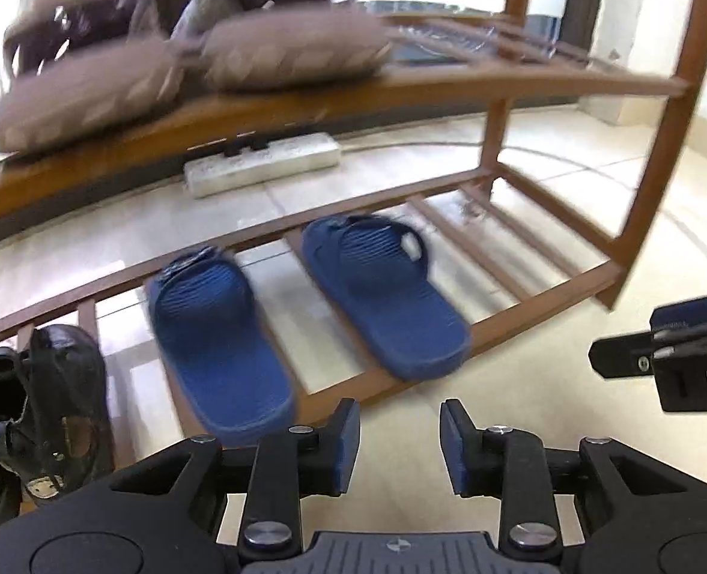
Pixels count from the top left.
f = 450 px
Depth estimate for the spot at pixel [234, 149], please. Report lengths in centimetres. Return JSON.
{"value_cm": 63.1}
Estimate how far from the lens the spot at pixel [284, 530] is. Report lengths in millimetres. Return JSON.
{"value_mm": 64}
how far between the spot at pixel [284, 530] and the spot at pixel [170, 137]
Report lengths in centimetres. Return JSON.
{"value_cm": 12.0}
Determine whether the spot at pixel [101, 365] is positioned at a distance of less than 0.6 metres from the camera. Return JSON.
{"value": true}
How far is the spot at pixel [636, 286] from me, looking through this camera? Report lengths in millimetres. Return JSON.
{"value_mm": 468}
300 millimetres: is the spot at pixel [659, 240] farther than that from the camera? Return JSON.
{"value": true}
